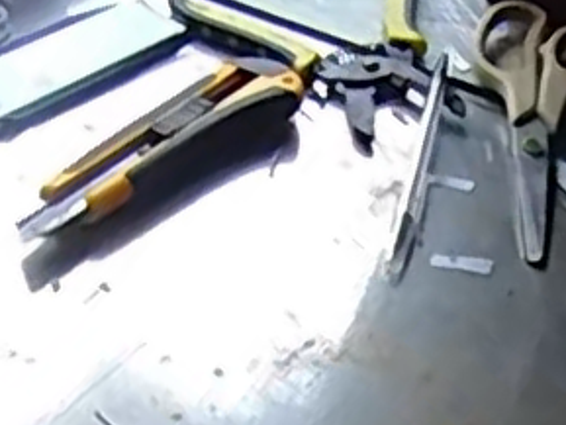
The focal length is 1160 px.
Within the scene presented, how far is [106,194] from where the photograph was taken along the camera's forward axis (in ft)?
1.565

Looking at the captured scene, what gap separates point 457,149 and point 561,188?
4.9cm

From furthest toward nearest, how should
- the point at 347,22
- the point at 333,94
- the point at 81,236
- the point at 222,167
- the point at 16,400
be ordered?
the point at 347,22 > the point at 333,94 > the point at 222,167 > the point at 81,236 > the point at 16,400

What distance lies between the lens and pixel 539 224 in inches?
19.24

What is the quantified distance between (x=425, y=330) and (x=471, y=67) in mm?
187

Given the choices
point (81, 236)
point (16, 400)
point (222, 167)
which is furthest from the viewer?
point (222, 167)

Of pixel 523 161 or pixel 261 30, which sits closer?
pixel 523 161

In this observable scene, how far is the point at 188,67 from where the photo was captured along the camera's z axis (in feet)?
1.965

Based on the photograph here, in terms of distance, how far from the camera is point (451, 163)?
0.518m

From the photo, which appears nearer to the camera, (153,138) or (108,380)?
(108,380)

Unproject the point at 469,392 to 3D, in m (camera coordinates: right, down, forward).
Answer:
(0.067, 0.065, 0.419)

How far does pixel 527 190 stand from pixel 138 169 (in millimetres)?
168

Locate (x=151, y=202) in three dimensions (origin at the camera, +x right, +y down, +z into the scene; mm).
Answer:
(-55, -4, 492)

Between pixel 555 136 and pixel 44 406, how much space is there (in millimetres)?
265

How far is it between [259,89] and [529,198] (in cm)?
13.3

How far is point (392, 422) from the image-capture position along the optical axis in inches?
15.94

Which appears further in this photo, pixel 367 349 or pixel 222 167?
pixel 222 167

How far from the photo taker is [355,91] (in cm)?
56.0

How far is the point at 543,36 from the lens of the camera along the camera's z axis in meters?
0.592

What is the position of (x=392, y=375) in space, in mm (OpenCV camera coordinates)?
(40, 59, 423)

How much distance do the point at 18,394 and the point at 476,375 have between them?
0.536 ft

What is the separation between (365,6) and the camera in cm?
63.8

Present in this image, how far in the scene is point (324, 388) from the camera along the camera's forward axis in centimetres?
41.4
